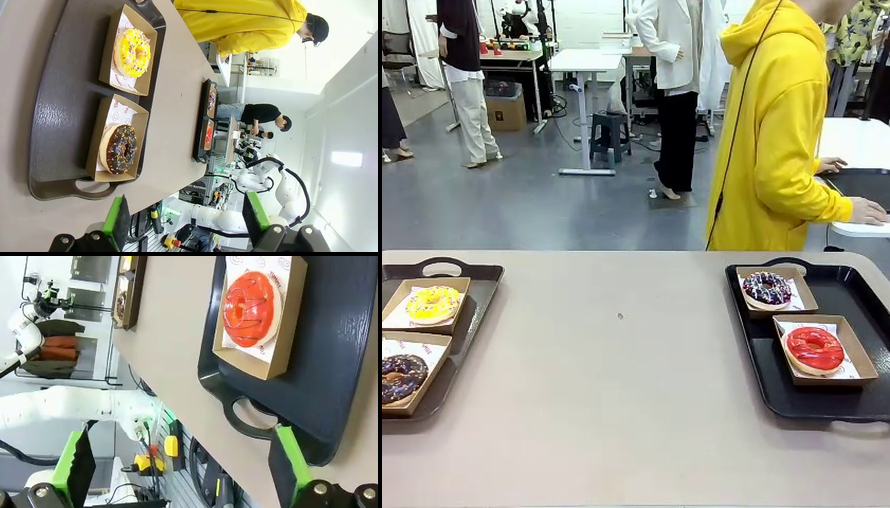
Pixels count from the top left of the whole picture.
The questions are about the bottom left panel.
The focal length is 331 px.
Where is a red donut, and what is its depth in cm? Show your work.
Location: (250, 308)
Opposite edges: (248, 271), (248, 346)
Apparent size = 346 - 271 = 75 px
Physical size ~ 9.3 cm
Depth = focal length * physical size / apparent size = 331 * 9.3 / 75 = 41.0 cm
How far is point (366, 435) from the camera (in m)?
0.256
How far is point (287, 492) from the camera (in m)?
0.104
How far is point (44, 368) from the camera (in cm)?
416.9
